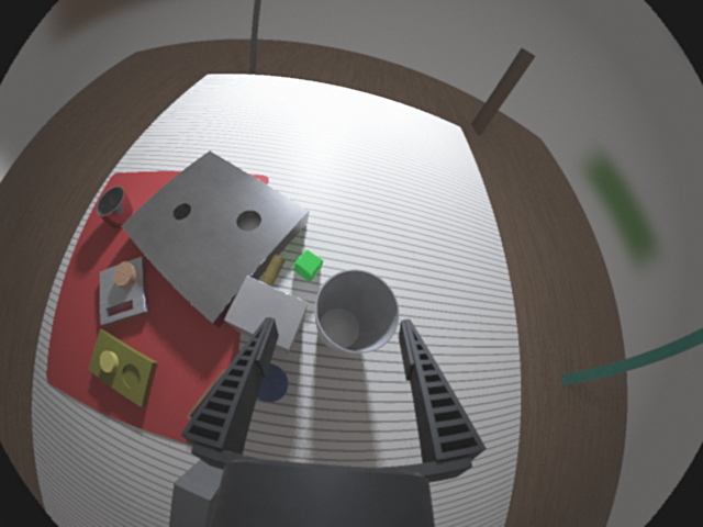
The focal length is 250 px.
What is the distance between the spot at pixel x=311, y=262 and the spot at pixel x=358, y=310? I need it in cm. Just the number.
7.5
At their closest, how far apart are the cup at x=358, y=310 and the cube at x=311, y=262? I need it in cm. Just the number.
3.6
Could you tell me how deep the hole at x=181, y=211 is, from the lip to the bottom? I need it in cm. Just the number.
2.4
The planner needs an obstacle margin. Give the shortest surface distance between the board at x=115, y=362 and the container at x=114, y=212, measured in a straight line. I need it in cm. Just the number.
15.1
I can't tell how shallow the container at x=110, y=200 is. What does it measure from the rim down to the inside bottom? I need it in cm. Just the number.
3.3
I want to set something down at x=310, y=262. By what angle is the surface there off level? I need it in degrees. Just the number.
0
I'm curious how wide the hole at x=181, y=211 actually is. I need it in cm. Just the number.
2.7
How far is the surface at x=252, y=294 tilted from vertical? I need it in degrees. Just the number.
90
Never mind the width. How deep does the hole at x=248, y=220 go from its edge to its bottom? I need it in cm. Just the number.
1.3
